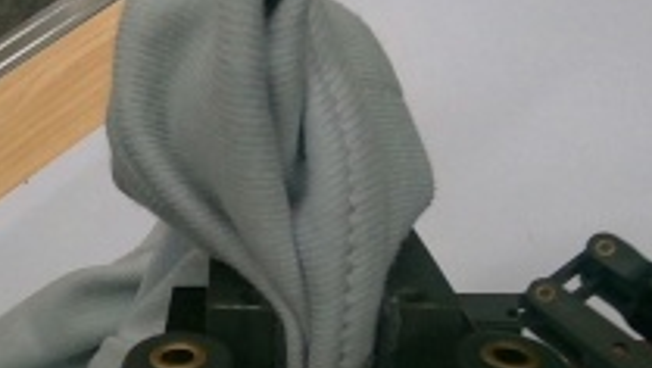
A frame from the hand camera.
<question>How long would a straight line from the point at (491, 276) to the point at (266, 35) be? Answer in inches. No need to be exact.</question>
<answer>Approximately 12 inches.</answer>
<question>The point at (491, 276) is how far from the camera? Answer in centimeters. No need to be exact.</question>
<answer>37 centimeters, roughly.</answer>
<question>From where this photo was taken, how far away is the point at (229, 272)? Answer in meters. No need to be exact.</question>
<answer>Approximately 0.09 meters.</answer>
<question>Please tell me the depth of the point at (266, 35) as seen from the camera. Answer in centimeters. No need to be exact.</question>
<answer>Looks like 8 centimeters.</answer>
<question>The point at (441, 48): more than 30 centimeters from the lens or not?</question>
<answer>Yep</answer>
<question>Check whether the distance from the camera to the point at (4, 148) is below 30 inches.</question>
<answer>Yep</answer>
